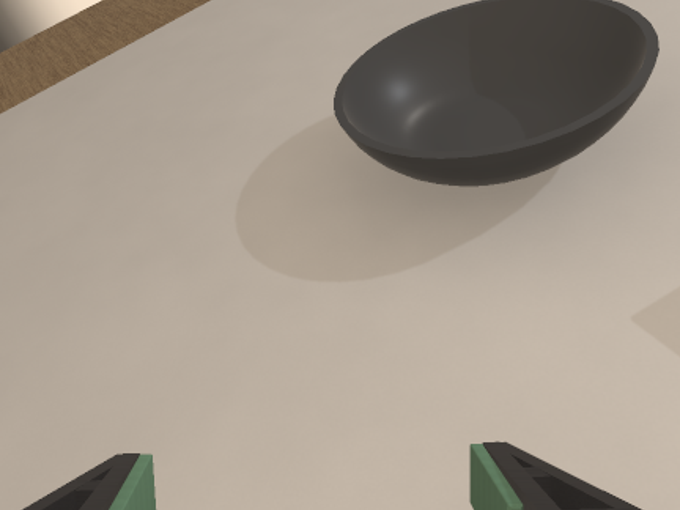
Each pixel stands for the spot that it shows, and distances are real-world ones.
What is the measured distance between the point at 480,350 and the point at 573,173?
0.070 m

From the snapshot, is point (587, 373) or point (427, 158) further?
point (427, 158)

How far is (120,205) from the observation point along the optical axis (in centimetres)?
25.0

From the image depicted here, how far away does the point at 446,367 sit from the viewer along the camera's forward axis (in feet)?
0.497

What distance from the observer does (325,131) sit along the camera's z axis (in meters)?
0.247

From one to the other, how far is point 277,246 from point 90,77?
246mm

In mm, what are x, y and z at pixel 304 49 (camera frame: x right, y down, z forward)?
(-19, -106, 311)

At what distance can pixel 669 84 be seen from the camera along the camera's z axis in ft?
0.682

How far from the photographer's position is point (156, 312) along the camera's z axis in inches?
7.68

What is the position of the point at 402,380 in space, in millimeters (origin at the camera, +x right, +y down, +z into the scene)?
(15, 31, 152)

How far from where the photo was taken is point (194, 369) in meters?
0.173

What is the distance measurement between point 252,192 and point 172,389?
0.087m

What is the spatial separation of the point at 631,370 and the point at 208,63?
10.75 inches

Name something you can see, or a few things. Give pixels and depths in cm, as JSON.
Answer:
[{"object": "bowl", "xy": [498, 87], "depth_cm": 22.6}]

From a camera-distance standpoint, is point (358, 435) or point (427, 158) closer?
point (358, 435)

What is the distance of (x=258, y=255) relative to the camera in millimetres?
202

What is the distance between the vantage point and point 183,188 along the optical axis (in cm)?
24.6
